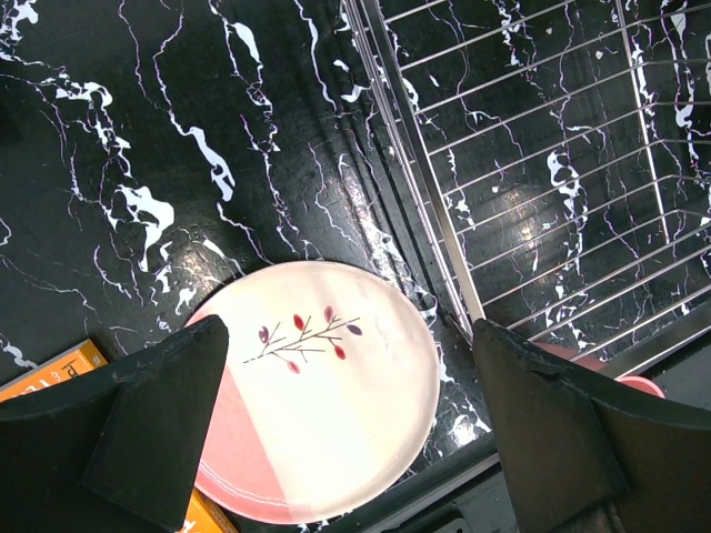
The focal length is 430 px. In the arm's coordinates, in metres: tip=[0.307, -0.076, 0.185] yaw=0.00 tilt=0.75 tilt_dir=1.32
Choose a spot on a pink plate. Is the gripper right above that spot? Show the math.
Pink plate: pixel (327, 402)
Where the gripper would land: (300, 263)
Offset right in the picture ≈ 0.021 m
Offset up in the picture ≈ -0.109 m
Picture right, in the arm's axes = (cos(yaw), sin(yaw)) = (cos(0.00), sin(0.00)) = (1.000, 0.000)
Picture up, in the arm's axes = (-sin(yaw), cos(yaw)) = (0.000, 1.000)
Move = offset right * picture right + offset up * picture up = 0.021 * (1.000, 0.000) + (-0.109) * (0.000, 1.000) = (0.021, -0.109) m
Goal = tip + move = (0.307, -0.076) + (0.021, -0.109) = (0.328, -0.185) m
Length of the move = sqrt(0.021^2 + (-0.109)^2) = 0.111 m
Lined up (within 0.02 m)? 0.111 >= 0.02, so no
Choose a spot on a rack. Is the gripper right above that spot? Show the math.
Rack: pixel (660, 172)
Where the gripper would land: (300, 263)
Offset right in the picture ≈ 0.316 m
Offset up in the picture ≈ 0.076 m
Picture right, in the arm's axes = (cos(yaw), sin(yaw)) = (cos(0.00), sin(0.00)) = (1.000, 0.000)
Picture up, in the arm's axes = (-sin(yaw), cos(yaw)) = (0.000, 1.000)
Move = offset right * picture right + offset up * picture up = 0.316 * (1.000, 0.000) + 0.076 * (0.000, 1.000) = (0.316, 0.076) m
Goal = tip + move = (0.307, -0.076) + (0.316, 0.076) = (0.623, 0.000) m
Length of the move = sqrt(0.316^2 + 0.076^2) = 0.325 m
Lined up (within 0.02 m)? 0.325 >= 0.02, so no
